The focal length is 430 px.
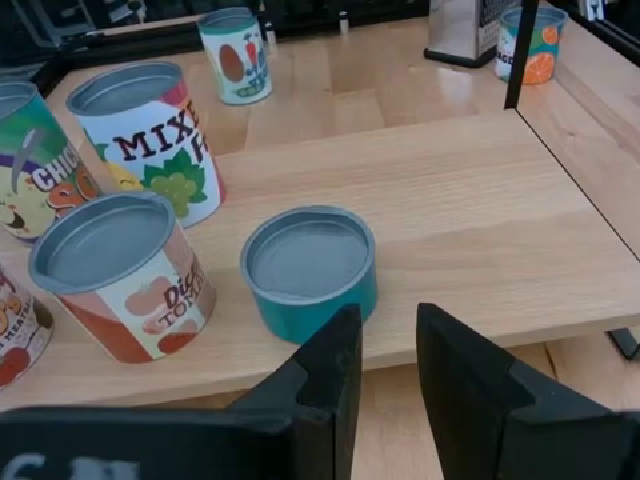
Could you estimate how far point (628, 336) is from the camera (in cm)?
22.6

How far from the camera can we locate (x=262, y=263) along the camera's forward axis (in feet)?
0.69

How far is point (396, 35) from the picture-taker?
593 mm

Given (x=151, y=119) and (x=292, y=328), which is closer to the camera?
(x=292, y=328)

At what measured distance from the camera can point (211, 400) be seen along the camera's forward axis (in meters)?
0.23

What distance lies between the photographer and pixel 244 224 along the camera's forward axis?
27.9 cm

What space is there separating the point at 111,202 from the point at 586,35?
0.58m

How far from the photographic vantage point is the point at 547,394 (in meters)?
0.06

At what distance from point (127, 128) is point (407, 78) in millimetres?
356

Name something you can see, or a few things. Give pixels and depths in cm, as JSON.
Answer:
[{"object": "short teal can", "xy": [310, 272], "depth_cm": 20.5}]

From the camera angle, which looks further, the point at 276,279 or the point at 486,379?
the point at 276,279

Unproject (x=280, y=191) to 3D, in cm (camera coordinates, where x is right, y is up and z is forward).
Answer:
(-2.6, 3.3, 29.9)

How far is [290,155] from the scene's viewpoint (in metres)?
0.33

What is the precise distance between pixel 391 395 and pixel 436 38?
0.44 meters

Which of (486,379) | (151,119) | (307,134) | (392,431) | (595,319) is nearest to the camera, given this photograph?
(486,379)

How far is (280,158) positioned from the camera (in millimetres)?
331

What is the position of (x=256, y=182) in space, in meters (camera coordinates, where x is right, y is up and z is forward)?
(-0.045, 0.041, 0.312)

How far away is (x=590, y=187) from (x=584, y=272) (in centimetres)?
14.5
